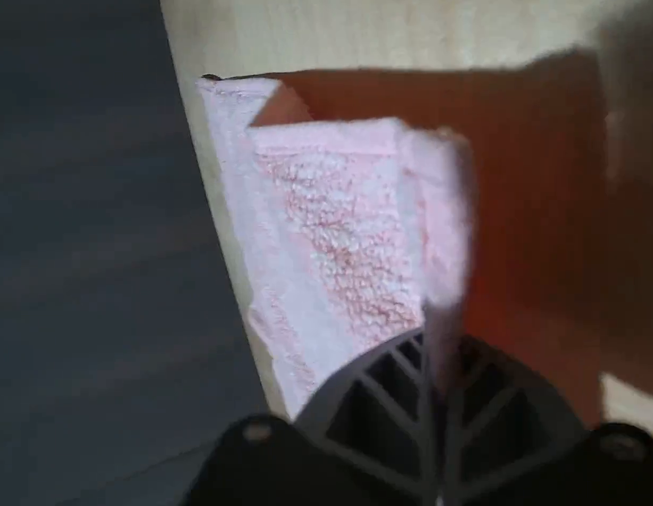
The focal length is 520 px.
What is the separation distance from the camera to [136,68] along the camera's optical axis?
2.984 feet

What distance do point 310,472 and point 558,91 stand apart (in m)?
0.07

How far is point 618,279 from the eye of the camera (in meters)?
0.09

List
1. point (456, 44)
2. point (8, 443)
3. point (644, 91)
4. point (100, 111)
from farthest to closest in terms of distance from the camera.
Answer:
point (8, 443) > point (100, 111) > point (456, 44) > point (644, 91)

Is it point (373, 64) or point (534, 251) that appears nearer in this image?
point (534, 251)

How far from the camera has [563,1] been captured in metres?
0.08

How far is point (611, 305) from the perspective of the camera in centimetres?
9.1

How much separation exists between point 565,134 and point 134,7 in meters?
0.95

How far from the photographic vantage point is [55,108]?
34.87 inches

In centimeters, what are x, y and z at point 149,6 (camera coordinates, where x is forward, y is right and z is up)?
(87.7, -31.4, 41.5)

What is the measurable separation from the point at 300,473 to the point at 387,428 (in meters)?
0.02

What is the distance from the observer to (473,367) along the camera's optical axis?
10.6 centimetres

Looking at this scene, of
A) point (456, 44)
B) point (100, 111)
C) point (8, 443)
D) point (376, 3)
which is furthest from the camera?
point (8, 443)

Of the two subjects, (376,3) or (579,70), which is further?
(376,3)

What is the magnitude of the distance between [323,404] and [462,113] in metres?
0.07

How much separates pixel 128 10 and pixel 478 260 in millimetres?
923

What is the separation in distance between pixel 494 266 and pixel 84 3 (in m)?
0.93

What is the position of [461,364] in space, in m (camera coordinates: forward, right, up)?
(0.107, 0.027, -0.024)

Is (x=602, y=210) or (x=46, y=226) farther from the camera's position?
(x=46, y=226)

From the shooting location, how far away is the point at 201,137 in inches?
17.31

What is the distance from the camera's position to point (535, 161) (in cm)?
9.7

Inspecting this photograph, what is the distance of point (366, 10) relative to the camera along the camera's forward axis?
0.14 m

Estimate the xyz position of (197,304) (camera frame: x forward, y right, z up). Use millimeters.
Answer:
(1130, -268, -106)
